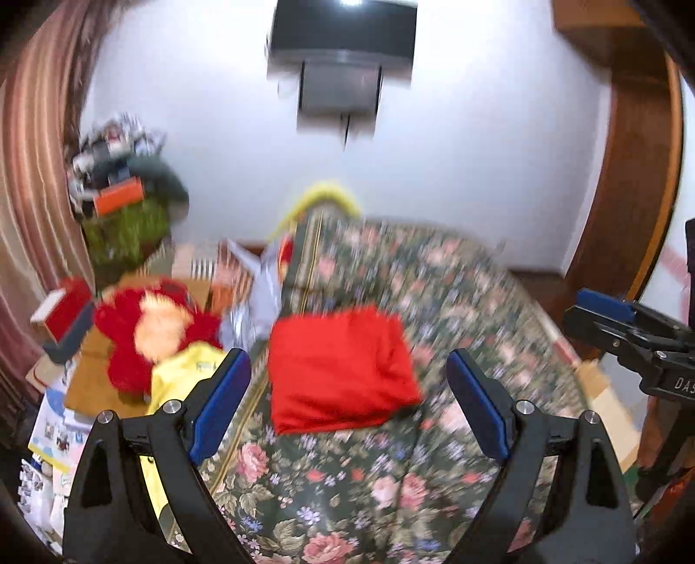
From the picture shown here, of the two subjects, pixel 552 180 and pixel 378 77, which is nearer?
pixel 378 77

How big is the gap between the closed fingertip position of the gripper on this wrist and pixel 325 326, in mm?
381

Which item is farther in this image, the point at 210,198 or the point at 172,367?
the point at 210,198

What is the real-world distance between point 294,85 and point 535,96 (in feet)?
5.002

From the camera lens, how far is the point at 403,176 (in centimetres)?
143.1

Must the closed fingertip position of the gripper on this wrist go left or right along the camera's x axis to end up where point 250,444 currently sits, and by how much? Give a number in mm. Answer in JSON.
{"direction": "left", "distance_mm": 130}

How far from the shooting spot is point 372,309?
52.4cm

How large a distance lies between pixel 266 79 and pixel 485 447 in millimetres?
1567

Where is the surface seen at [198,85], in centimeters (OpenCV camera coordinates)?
(-83.3, -108.0, 100.8)

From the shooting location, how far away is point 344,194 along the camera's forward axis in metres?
1.468

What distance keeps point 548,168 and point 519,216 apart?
1.484ft

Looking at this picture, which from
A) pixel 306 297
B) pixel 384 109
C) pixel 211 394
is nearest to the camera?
pixel 211 394

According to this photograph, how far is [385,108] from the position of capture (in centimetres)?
120.3

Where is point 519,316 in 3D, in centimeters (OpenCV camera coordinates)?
(48.5, 10.4, 63.7)

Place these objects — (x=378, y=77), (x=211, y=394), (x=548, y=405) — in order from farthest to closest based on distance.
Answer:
(x=378, y=77) → (x=548, y=405) → (x=211, y=394)

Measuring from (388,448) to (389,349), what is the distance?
0.170 meters

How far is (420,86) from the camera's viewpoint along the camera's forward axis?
113.1 centimetres

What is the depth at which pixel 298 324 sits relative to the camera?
0.507m

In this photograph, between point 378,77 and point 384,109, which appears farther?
point 384,109

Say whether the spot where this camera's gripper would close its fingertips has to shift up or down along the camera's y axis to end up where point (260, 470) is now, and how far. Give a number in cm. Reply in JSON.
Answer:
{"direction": "down", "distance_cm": 21.1}

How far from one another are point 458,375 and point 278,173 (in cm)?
147.8

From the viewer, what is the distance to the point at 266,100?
1132 millimetres

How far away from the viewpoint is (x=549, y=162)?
1.369m

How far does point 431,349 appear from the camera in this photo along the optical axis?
1.612 ft

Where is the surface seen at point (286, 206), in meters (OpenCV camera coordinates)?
(-0.357, -0.426, 1.480)

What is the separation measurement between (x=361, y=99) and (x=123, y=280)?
4.267 feet

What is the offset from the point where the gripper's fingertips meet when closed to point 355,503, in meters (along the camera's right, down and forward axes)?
(0.009, 0.257, 0.124)
